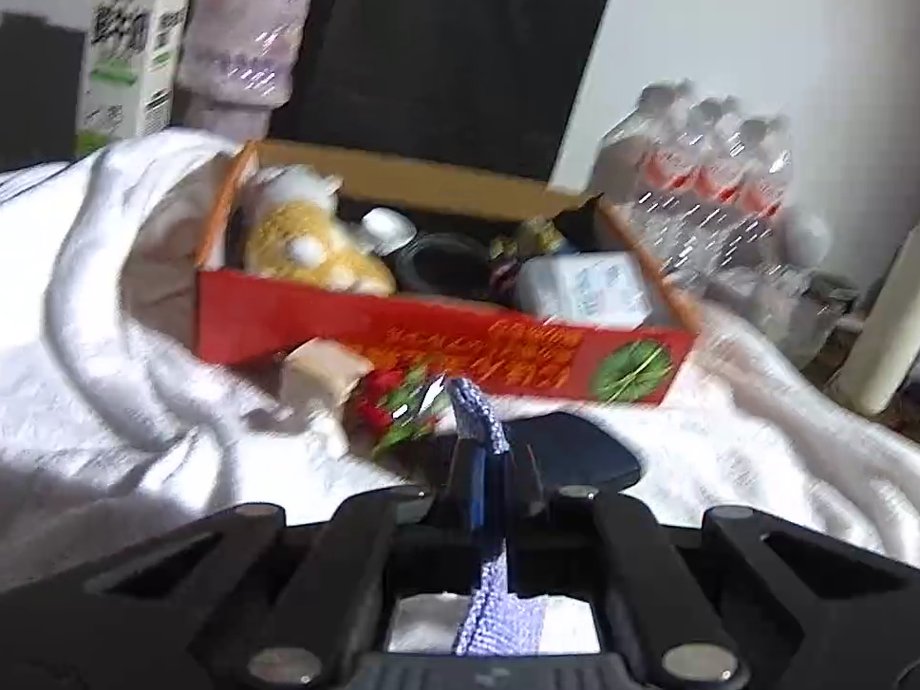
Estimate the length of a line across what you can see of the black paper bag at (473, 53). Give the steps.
Physical size ≈ 24.7 cm
Endpoints: (332, 9), (579, 86)
Size in the image = √((579 - 332)² + (86 - 9)²) = 259 px
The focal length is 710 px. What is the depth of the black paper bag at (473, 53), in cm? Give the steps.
Depth = focal length × physical size / size in the image = 710 × 24.7 / 259 = 67.7 cm
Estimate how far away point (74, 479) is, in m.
0.28
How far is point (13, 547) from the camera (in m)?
0.23
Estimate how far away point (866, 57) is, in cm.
77.5
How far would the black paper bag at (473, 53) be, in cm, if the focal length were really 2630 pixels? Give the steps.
Depth = focal length × physical size / size in the image = 2630 × 24.7 / 259 = 250.8 cm
